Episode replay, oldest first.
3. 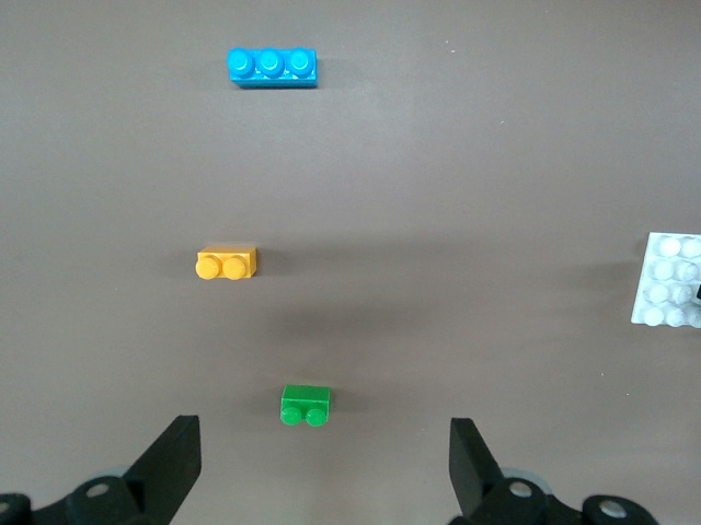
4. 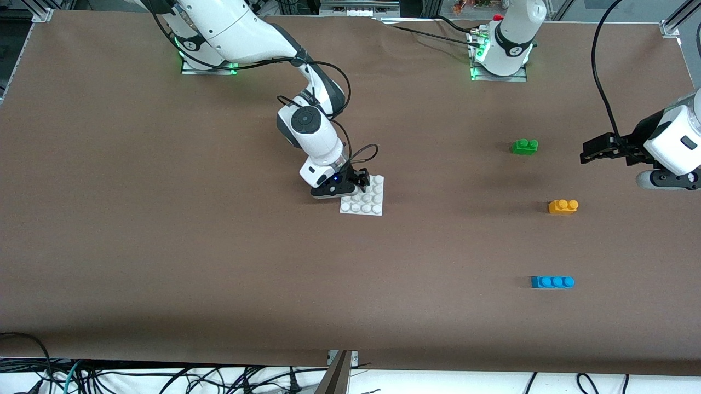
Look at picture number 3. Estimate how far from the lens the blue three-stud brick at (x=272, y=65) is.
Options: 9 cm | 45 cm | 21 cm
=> 45 cm
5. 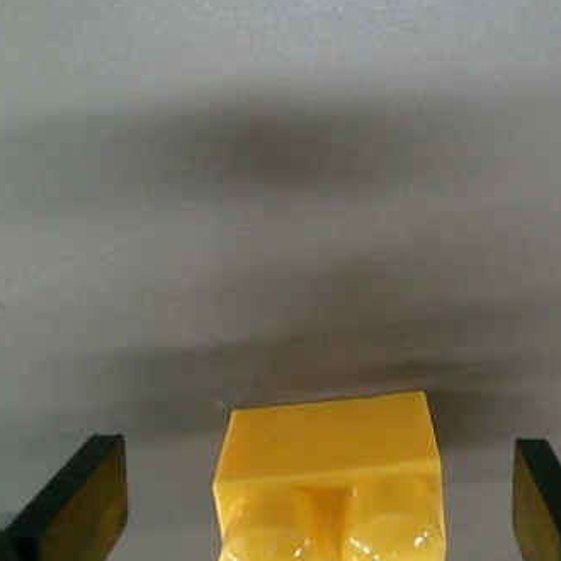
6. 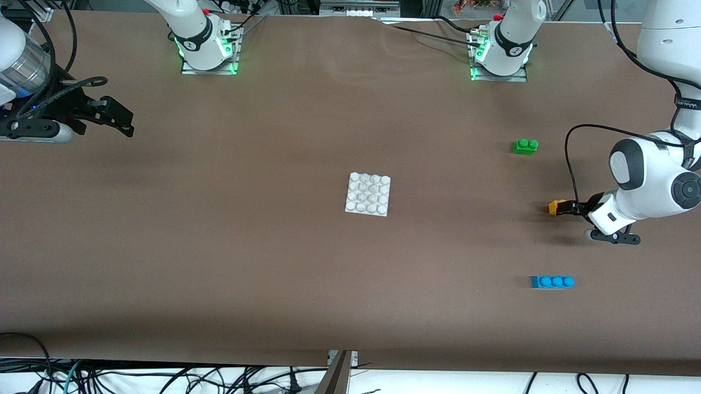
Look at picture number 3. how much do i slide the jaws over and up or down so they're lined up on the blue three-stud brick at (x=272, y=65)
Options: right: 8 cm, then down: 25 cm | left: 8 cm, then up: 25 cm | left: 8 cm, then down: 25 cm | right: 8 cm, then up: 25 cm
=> left: 8 cm, then up: 25 cm
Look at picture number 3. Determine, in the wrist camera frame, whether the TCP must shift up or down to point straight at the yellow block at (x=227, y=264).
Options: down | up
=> up
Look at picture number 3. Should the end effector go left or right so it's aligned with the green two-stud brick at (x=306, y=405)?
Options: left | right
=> left
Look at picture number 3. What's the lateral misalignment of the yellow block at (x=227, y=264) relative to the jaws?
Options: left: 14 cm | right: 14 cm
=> left: 14 cm
